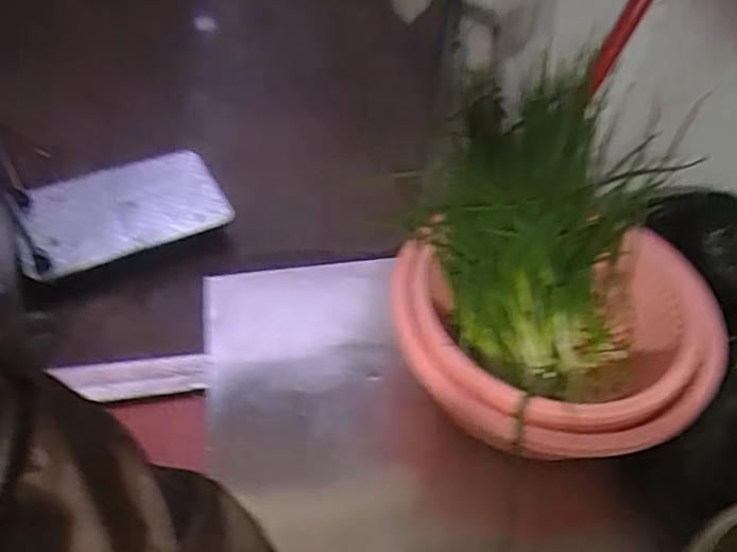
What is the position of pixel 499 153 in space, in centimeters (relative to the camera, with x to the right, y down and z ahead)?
(12.7, -11.9, 60.7)

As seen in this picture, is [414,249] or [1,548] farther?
[414,249]

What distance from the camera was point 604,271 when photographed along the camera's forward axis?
0.625m

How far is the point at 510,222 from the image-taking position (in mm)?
591

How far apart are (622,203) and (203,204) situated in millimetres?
1964

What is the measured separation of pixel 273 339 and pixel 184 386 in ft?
2.999

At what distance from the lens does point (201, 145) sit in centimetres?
283.7

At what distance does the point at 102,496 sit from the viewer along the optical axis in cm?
32.0

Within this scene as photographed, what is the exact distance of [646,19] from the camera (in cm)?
73.5

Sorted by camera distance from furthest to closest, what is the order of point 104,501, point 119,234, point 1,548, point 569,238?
point 119,234 > point 569,238 > point 104,501 > point 1,548

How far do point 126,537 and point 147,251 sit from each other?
1929mm

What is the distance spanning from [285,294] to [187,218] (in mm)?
1517

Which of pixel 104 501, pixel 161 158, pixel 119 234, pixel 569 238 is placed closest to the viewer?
pixel 104 501

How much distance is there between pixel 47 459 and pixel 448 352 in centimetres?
31.5

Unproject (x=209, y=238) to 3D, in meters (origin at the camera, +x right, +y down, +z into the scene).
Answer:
(-0.529, -0.126, 2.090)

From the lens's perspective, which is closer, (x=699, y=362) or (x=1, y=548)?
(x=1, y=548)

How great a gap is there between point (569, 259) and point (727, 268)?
17.7cm

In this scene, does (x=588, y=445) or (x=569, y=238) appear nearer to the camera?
(x=588, y=445)

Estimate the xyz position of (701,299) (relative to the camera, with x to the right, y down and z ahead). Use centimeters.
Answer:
(30.0, 2.2, 56.5)

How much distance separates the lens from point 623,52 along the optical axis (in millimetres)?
767

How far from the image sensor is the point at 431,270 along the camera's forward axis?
634 mm

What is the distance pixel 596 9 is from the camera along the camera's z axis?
0.781 meters

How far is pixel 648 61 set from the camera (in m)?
0.809
